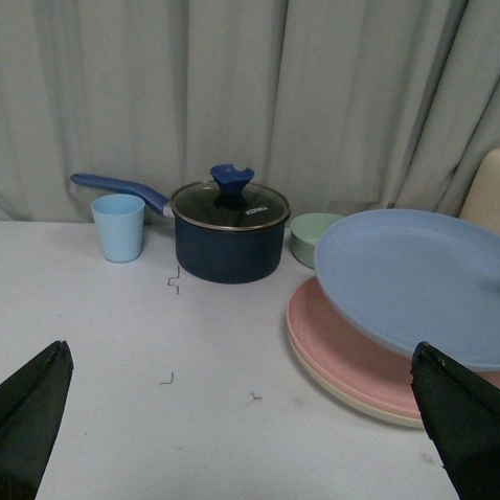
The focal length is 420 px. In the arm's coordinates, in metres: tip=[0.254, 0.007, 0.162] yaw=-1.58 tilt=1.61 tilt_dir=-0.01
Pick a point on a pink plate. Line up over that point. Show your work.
Pink plate: pixel (347, 361)
Where the gripper would land: below the image
Gap right in the image: about 0.156 m
Gap up in the image: about 0.248 m
Image right, in the arm's axes = (cos(yaw), sin(yaw)) = (cos(-1.58), sin(-1.58)) = (-0.009, -1.000)
Image up, in the arm's axes = (-sin(yaw), cos(yaw)) = (1.000, -0.009)
Move = gap right * image right + gap up * image up = 0.156 * (-0.009, -1.000) + 0.248 * (1.000, -0.009) = (0.247, -0.158) m
Target = tip + move = (0.254, 0.007) + (0.247, -0.158) = (0.501, -0.151) m
Distance to move = sqrt(0.247^2 + (-0.158)^2) = 0.293 m
Lined up before the move (within 0.02 m)? 0.293 >= 0.02, so no
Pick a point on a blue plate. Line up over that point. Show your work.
Blue plate: pixel (425, 281)
Where the gripper would land: below the image
Gap right in the image: about 0.240 m
Gap up in the image: about 0.296 m
Image right, in the arm's axes = (cos(yaw), sin(yaw)) = (cos(-1.58), sin(-1.58)) = (-0.009, -1.000)
Image up, in the arm's axes = (-sin(yaw), cos(yaw)) = (1.000, -0.009)
Move = gap right * image right + gap up * image up = 0.240 * (-0.009, -1.000) + 0.296 * (1.000, -0.009) = (0.294, -0.243) m
Target = tip + move = (0.254, 0.007) + (0.294, -0.243) = (0.548, -0.236) m
Distance to move = sqrt(0.294^2 + (-0.243)^2) = 0.381 m
Lined up before the move (within 0.02 m)? 0.381 >= 0.02, so no
